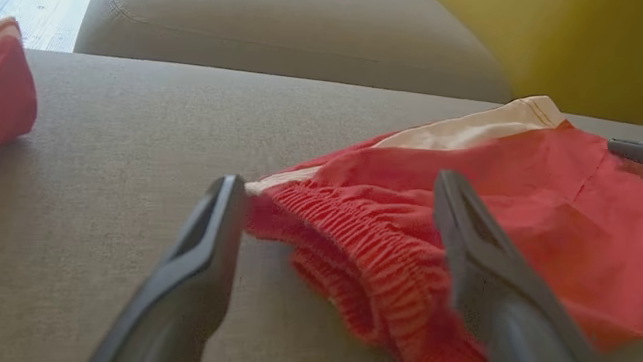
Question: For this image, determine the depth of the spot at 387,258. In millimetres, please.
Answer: 167 mm

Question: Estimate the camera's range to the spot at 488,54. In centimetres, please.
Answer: 69.4 cm

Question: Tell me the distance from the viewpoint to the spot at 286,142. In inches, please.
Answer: 11.8 in

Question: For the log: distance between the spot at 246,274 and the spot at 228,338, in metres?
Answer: 0.030 m

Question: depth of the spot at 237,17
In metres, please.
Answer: 0.544 m

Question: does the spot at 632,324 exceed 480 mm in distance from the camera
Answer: no

